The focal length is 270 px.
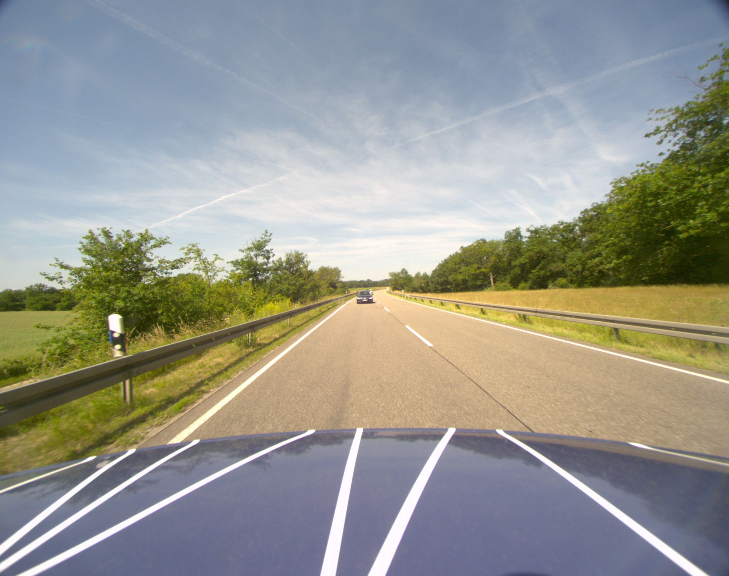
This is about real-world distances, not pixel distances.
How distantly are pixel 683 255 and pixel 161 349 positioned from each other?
56.9 ft

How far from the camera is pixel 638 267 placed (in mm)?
9465

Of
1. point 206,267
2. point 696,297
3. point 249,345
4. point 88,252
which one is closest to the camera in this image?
point 249,345

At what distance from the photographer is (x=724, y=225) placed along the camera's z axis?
23.5 feet

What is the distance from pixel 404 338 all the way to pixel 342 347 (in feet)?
7.44

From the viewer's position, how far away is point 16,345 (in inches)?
717

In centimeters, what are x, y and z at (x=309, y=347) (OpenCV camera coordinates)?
(-166, 179, 815)

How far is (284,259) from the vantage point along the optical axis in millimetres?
39822

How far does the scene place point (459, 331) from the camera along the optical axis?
408 inches

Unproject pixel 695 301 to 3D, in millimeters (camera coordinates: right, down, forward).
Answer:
(29722, 1228, 25019)

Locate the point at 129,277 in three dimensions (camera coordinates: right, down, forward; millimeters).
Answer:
(-8976, -384, 10247)

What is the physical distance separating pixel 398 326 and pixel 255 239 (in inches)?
761

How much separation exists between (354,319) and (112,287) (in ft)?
33.9

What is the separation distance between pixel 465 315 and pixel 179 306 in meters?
14.5

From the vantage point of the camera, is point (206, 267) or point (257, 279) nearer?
point (206, 267)

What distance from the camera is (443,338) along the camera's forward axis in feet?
29.1

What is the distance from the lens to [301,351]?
758cm

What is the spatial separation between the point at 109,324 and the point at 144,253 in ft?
9.11

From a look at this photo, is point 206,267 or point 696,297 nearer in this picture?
point 206,267

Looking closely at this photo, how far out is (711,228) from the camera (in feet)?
20.3

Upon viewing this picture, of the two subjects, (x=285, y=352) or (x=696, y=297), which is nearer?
(x=285, y=352)

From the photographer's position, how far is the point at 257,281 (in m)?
25.1

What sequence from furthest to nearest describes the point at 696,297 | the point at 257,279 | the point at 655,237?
the point at 696,297 → the point at 257,279 → the point at 655,237
